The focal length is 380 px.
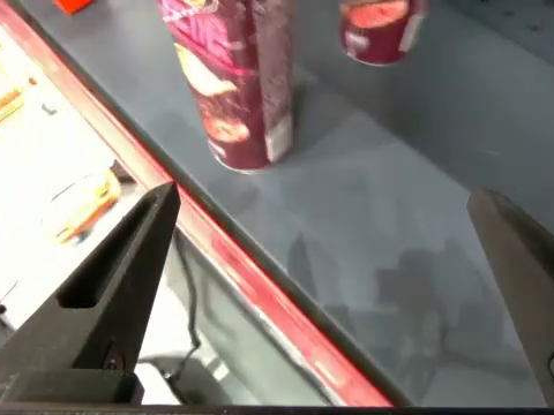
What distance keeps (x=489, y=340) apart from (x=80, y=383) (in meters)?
0.25

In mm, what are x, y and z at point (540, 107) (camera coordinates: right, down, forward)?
(227, -86, 309)

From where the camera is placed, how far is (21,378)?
2.51 inches

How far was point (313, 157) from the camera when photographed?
1.001 ft

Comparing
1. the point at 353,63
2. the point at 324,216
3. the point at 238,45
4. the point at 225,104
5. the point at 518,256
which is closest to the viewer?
the point at 518,256

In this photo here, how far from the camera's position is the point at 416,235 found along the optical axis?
27.0cm

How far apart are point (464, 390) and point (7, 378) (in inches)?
9.52

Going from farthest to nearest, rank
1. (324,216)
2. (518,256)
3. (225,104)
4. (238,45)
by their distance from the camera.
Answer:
(324,216) > (225,104) > (238,45) > (518,256)

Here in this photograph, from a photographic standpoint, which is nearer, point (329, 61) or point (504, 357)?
point (504, 357)

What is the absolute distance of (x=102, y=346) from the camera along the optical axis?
7.7cm

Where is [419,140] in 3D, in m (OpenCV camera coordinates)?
(0.118, -0.056, 0.305)

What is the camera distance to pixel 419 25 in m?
0.32

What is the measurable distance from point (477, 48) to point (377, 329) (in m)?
0.28

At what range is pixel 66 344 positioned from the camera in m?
0.07

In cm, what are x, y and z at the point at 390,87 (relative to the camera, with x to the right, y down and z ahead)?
(10.2, -10.8, 33.1)

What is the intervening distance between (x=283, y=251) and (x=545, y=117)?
9.85 inches

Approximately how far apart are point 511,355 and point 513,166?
0.14 metres

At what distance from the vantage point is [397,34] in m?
0.32

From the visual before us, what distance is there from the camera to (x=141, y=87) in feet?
1.13

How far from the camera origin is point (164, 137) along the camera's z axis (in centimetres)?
32.1

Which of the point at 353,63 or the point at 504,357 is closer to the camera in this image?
the point at 504,357

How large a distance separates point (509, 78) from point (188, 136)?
0.945 feet
